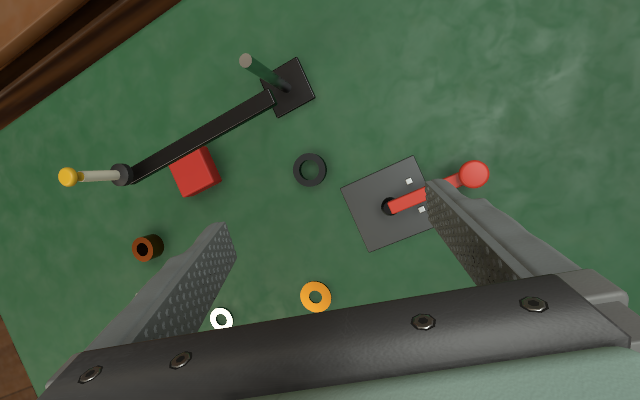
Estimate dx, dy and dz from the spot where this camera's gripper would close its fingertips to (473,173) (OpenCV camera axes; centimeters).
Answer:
(19.0, -4.5, 23.2)

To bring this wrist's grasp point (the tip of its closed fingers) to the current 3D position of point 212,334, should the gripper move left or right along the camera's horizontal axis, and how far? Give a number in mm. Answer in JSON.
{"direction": "left", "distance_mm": 28}

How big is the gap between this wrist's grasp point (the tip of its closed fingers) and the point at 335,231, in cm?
34.1

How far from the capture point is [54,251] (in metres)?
0.666

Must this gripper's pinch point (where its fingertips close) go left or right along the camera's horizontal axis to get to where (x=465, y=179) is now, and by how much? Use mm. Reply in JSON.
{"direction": "right", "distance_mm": 181}

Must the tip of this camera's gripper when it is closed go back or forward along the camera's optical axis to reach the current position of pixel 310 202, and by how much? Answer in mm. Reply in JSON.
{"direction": "forward", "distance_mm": 343}

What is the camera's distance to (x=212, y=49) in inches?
21.26

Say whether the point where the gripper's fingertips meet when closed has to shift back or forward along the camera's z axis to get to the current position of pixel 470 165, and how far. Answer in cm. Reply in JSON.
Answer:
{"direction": "forward", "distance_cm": 23.2}

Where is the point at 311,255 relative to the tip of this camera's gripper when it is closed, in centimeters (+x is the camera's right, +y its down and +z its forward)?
(-1.7, 7.8, 35.2)

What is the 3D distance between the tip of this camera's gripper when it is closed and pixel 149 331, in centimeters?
10.3

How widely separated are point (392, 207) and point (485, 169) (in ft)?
0.410

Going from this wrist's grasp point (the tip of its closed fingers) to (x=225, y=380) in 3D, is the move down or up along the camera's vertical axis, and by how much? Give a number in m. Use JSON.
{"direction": "down", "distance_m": 0.022}

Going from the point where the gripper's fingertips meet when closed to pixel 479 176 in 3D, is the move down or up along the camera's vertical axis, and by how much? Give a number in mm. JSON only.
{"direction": "up", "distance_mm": 41}

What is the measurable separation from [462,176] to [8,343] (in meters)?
2.663

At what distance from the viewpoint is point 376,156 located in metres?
0.496

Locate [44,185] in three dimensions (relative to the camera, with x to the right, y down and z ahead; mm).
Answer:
(-543, -29, 654)

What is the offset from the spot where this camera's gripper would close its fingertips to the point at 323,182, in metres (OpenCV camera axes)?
(0.002, -0.039, 0.335)

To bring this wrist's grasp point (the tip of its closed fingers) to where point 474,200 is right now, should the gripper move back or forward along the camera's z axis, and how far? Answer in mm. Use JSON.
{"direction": "back", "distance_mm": 48}

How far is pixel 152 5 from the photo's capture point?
0.733m

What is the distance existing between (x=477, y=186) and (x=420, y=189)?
0.228 ft
